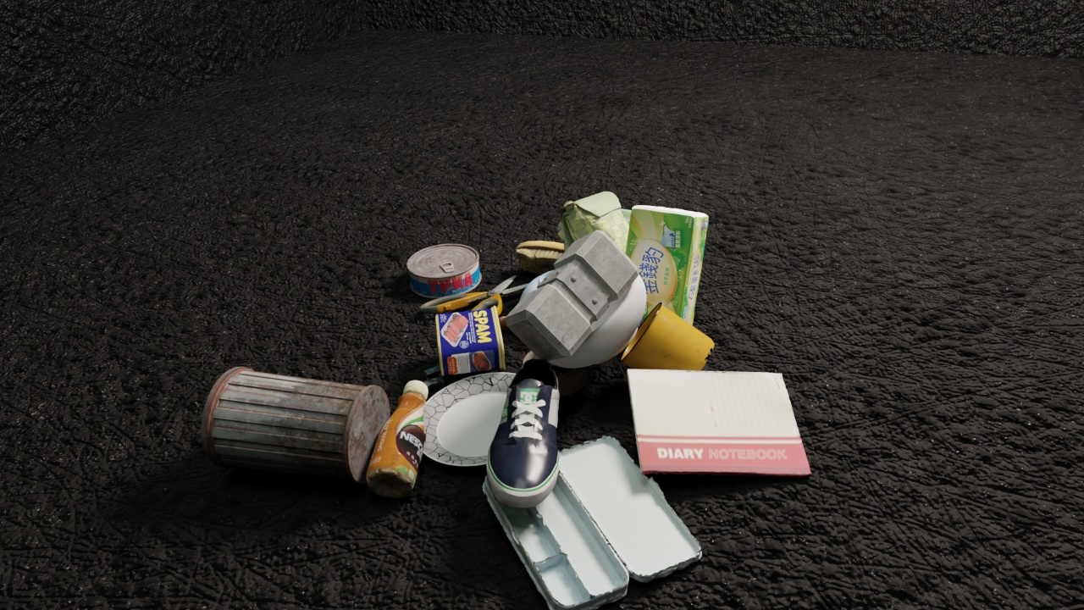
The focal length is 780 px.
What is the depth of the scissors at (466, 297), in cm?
132.4
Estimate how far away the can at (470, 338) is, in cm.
115.4
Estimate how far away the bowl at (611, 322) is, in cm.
109.7
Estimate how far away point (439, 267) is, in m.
1.384
